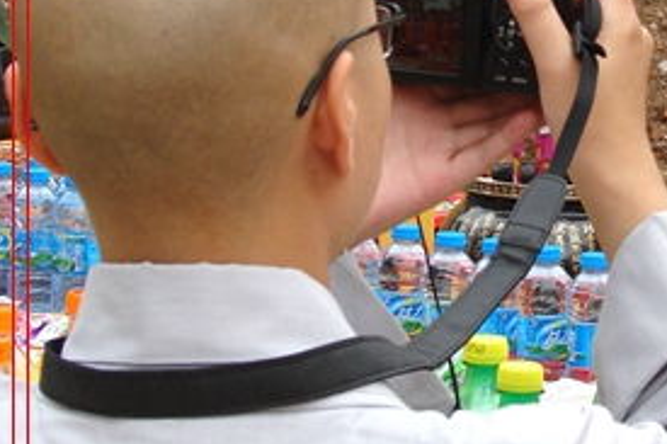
Prompt: From where this photo was taken, how far away is point (605, 110)?
Response: 1.74 meters.

Prompt: depth check: the dslr camera at (459, 1) vs the black eyeglasses at (345, 44), which is farther
Response: The dslr camera.

Prompt: In this picture, how far from the camera is point (200, 129)?
Response: 1.60 meters.

